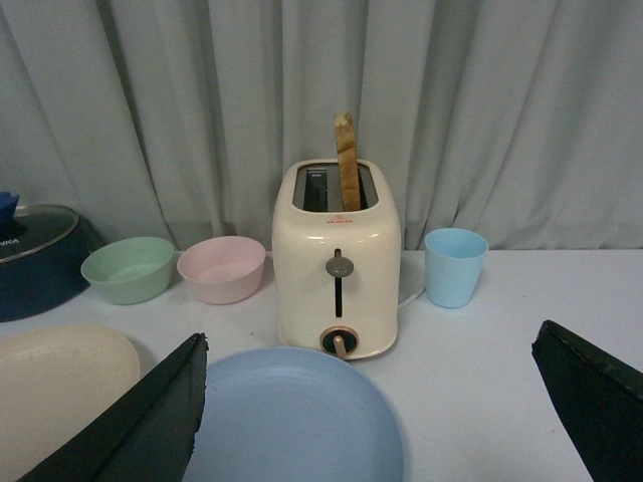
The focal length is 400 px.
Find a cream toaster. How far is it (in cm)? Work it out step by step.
Position in the image: (336, 256)
Edges: (273, 259), (400, 259)
Apparent size = 400 - 273 = 127 px
Actual size ≈ 12.1 cm
Depth = focal length · actual size / apparent size = 400 · 12.1 / 127 = 38.1 cm
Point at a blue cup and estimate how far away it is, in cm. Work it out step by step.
Position in the image: (456, 273)
Edges: (456, 228), (456, 307)
Apparent size = 307 - 228 = 79 px
Actual size ≈ 10.2 cm
Depth = focal length · actual size / apparent size = 400 · 10.2 / 79 = 51.6 cm
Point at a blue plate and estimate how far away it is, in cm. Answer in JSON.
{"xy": [291, 414], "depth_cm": 37.4}
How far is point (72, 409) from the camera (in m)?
0.384
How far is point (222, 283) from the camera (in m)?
0.495
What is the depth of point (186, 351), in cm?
9.2
